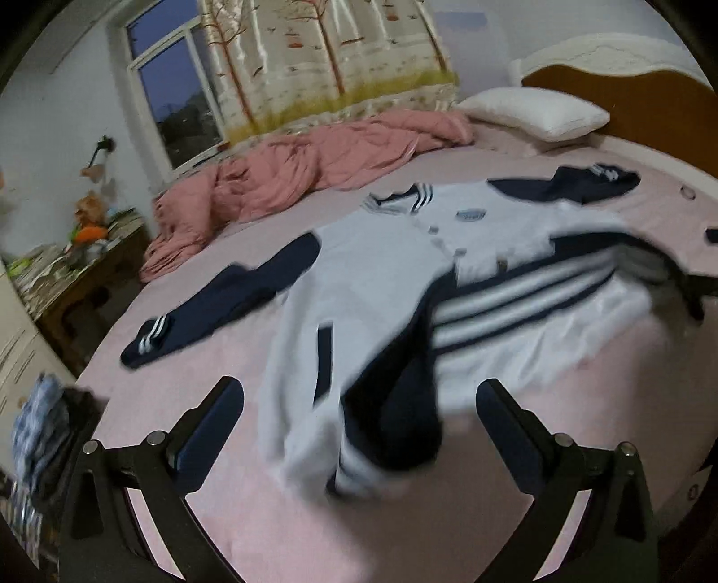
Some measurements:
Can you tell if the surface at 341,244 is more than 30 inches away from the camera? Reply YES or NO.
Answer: NO
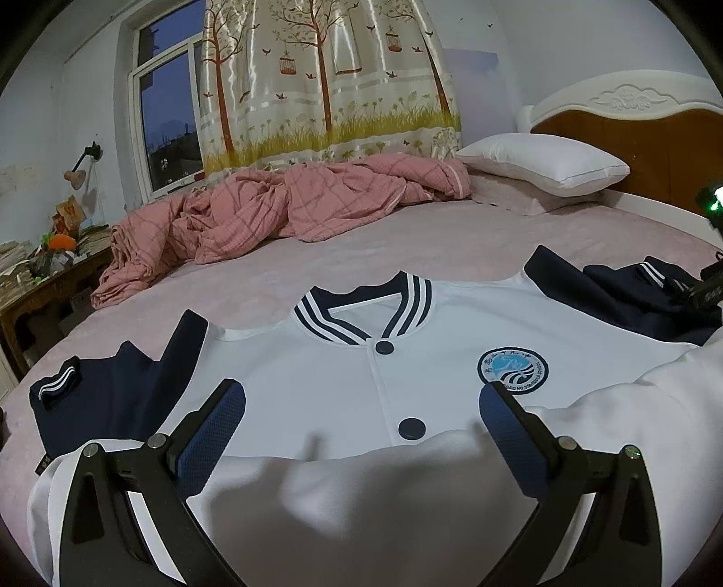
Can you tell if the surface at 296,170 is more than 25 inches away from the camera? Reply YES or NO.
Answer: YES
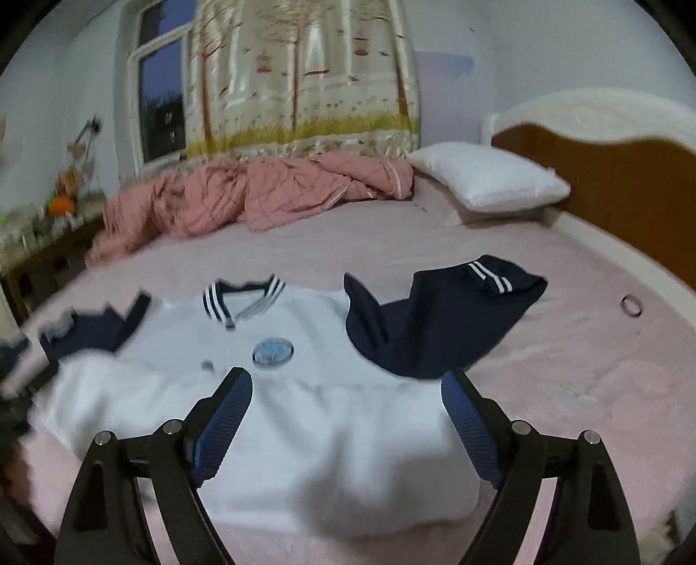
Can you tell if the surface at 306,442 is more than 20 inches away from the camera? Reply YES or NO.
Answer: NO
